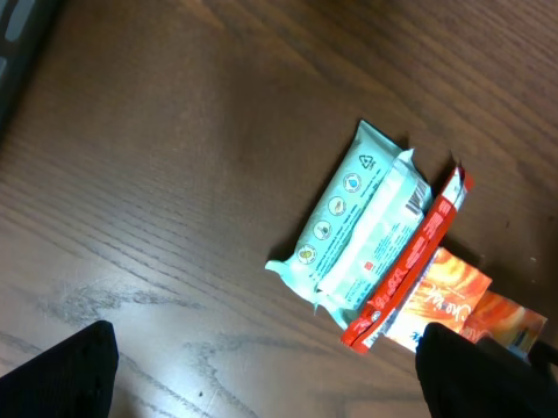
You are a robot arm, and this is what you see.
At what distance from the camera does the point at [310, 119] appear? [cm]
26.8cm
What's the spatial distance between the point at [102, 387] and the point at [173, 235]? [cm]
17.5cm
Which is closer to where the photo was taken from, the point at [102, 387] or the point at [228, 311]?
the point at [102, 387]
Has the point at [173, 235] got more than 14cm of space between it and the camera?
yes
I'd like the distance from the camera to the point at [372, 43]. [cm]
26.9cm
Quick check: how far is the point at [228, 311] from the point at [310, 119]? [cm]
15.0cm
